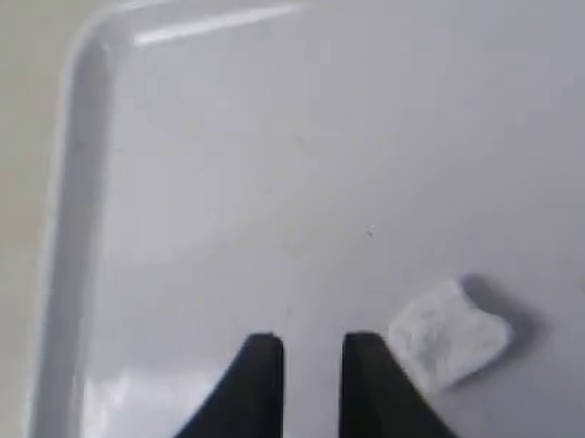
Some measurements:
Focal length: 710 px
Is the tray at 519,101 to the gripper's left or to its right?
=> Right.
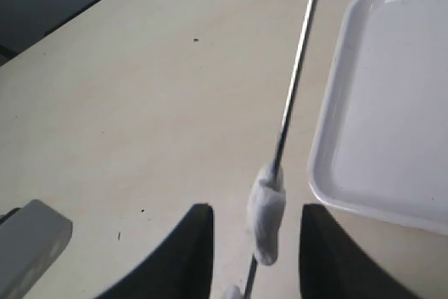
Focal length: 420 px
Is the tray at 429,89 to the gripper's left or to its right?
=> Right.
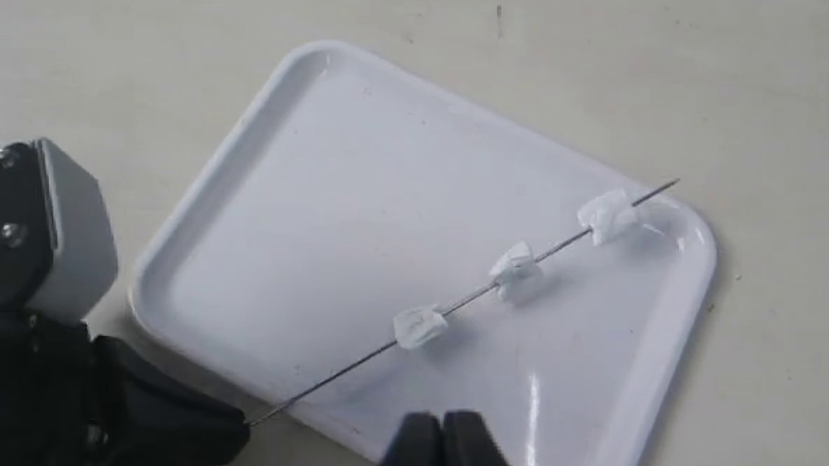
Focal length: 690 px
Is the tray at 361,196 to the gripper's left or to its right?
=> Left.
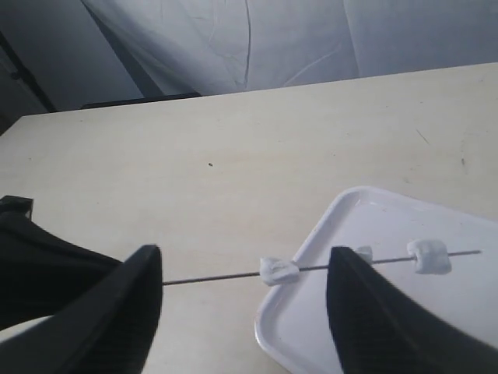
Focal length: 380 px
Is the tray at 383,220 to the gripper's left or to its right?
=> Right.
